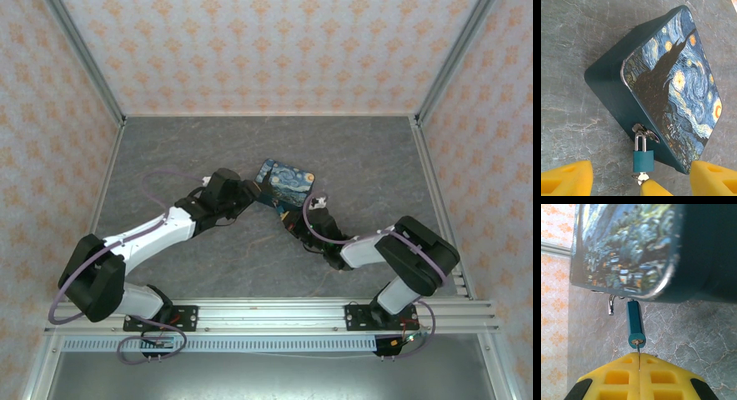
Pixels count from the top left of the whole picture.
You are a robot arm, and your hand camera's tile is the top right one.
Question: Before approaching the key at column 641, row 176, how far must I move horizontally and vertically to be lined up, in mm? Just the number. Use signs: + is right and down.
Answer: [+1, +94]

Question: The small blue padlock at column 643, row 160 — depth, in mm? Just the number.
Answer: 199

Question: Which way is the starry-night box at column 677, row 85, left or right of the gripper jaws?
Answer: right

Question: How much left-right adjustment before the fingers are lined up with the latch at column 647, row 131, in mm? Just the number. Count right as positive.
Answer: +7

